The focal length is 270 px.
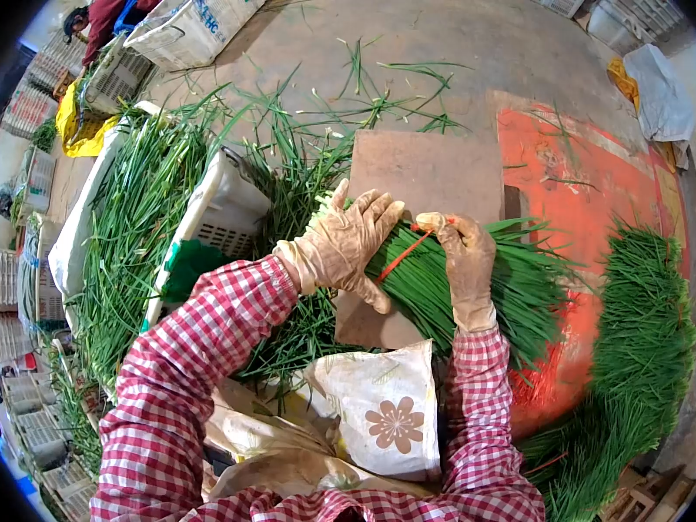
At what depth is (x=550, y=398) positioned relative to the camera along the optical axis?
55.7 centimetres

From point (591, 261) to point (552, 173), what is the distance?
0.307m

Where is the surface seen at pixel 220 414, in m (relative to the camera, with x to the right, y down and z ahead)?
(-0.210, 0.248, 0.346)

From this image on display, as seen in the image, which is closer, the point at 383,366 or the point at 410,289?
the point at 383,366

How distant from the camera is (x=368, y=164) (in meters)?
0.427

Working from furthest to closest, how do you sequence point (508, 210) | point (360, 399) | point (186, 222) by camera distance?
point (508, 210)
point (186, 222)
point (360, 399)

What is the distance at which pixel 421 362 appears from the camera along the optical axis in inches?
10.95

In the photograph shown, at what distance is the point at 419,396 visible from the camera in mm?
246

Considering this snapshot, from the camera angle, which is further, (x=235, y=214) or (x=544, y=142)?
(x=544, y=142)

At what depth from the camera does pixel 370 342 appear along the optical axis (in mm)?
413

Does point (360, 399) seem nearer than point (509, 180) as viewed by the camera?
Yes

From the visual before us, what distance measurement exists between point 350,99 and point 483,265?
2.300ft

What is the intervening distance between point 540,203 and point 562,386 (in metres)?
0.579

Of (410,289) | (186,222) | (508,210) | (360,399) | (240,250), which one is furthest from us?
(240,250)

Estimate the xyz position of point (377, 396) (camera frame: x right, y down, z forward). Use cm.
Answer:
(3.0, 14.6, 25.9)

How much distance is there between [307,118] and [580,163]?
0.931m

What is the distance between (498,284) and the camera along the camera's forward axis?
0.336 m

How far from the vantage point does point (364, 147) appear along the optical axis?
1.413 feet

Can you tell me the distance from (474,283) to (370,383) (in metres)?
0.159

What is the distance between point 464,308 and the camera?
0.934 feet

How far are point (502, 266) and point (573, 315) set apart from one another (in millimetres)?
526

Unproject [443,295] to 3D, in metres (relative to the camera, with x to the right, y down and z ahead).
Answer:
(0.124, 0.045, 0.330)

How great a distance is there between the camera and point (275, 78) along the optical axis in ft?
2.563
